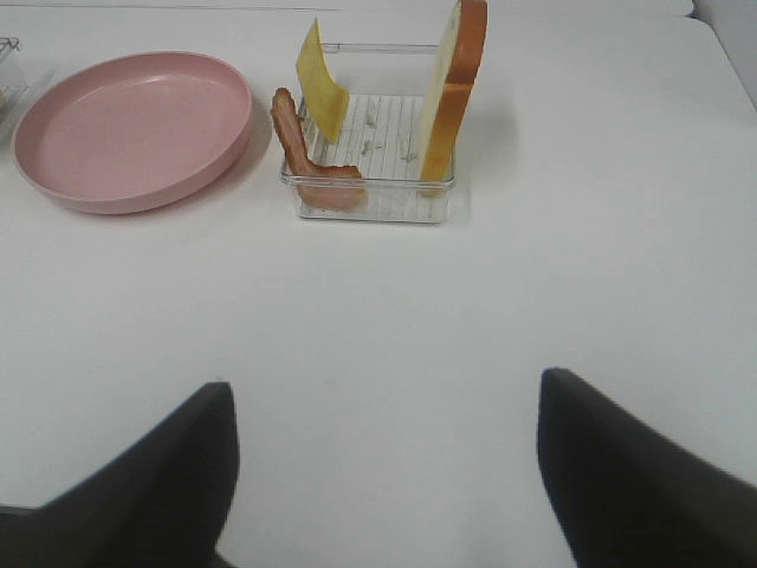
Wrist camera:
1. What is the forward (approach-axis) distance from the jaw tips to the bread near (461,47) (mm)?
Approximately 324 mm.
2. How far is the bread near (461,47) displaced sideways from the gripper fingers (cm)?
Something like 6 cm right.
